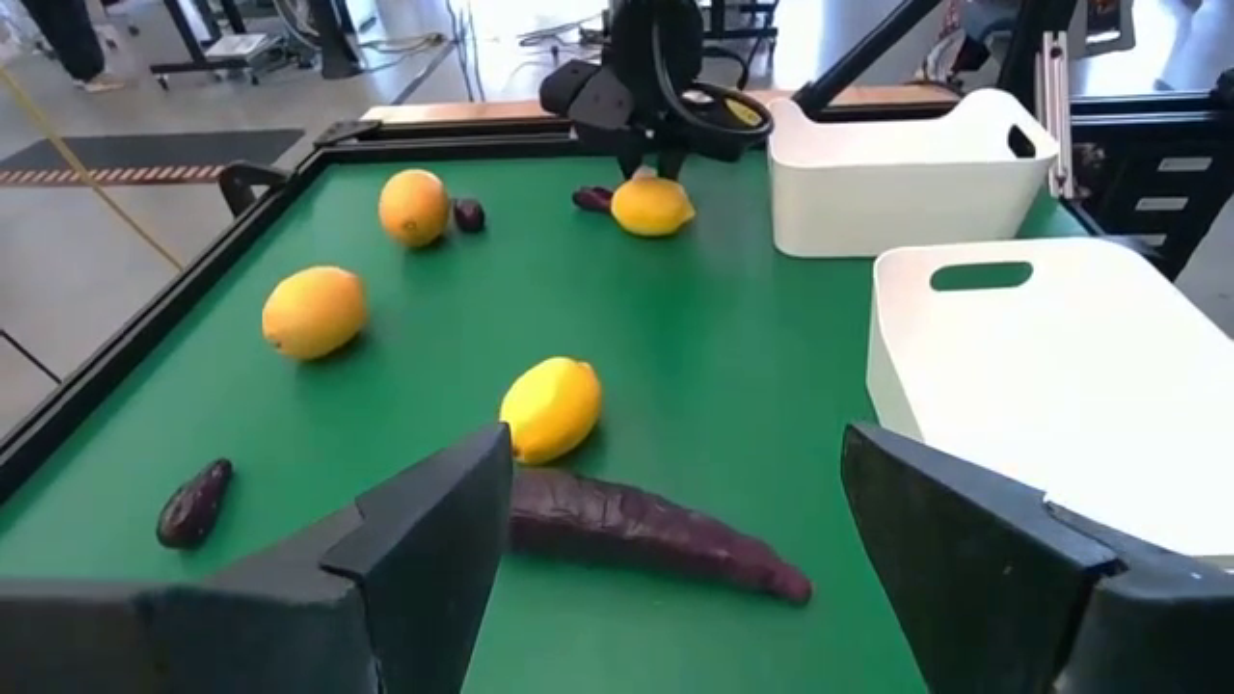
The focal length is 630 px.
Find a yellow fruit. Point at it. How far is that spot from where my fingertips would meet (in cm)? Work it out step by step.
Where the fingertips would meet: pixel (680, 462), depth ≈ 11.0 cm
Yellow fruit: pixel (550, 405), depth ≈ 34.0 cm
Forward = object depth − fingertip depth = 34.0 − 11.0 = 23.0 cm
Right of the fingertips ≈ -4.9 cm
Down from the fingertips ≈ 0.9 cm
Distance = √(forward² + right² + down²) = √(23.0² + (-4.9)² + 0.9²) = 23.5 cm
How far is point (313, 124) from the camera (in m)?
3.07
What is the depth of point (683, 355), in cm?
42.0
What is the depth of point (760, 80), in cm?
307.0
